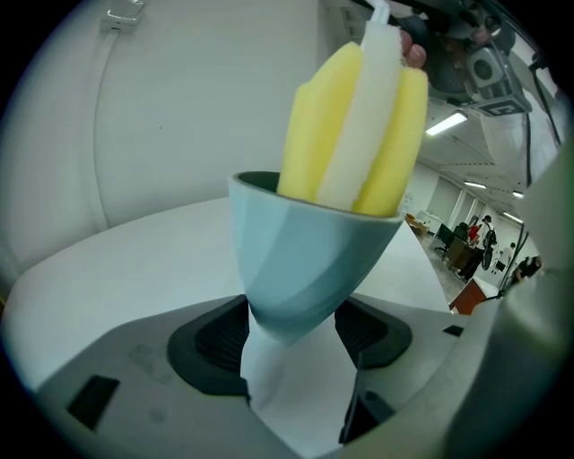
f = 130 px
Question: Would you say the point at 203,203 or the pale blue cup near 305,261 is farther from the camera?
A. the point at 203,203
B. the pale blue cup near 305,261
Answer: A.

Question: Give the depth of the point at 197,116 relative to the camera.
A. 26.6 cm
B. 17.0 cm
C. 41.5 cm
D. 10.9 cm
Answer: A.

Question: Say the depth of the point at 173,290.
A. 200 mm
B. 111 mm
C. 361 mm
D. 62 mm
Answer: B.

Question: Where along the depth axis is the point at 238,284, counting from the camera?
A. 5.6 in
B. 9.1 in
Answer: A.

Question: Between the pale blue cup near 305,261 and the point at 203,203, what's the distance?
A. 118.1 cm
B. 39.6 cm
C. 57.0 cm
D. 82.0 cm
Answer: B.

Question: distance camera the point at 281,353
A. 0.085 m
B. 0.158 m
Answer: A.

